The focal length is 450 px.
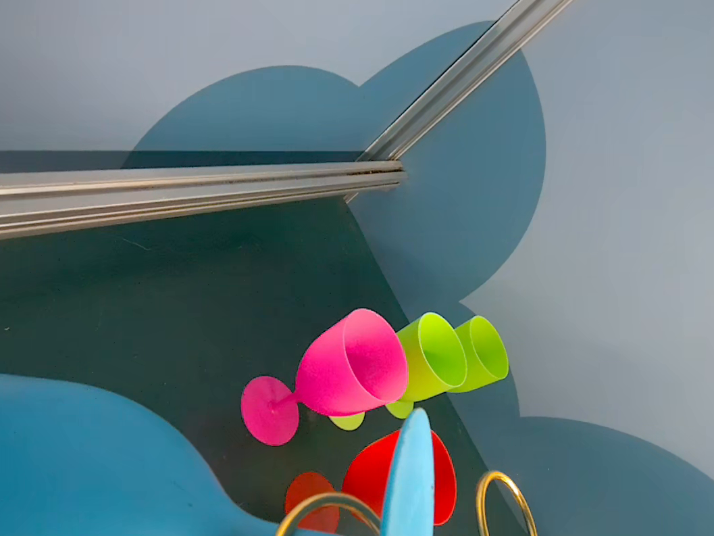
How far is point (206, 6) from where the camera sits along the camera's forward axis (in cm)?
35.8

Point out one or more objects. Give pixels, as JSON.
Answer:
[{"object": "bowl", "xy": [1, 510]}]

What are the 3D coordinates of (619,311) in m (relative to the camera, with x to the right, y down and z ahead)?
(0.379, 0.062, 0.645)

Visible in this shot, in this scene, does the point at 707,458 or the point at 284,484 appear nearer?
the point at 284,484

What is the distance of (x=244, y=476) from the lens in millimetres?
432

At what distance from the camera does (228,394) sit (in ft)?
1.52

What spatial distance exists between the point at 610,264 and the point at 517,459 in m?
0.35

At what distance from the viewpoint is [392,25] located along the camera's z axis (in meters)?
0.51

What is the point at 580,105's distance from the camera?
63.5 cm

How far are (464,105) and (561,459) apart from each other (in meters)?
0.56

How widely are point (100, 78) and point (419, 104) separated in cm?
46.7

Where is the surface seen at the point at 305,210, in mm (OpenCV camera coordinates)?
(-76, -71, 703)

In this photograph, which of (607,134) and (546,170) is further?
(546,170)

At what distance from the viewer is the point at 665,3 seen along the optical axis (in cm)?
57.3

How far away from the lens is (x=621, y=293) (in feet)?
2.10

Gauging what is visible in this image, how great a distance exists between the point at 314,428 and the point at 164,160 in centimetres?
31.1

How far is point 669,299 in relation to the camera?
23.96 inches

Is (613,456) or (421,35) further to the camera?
(613,456)
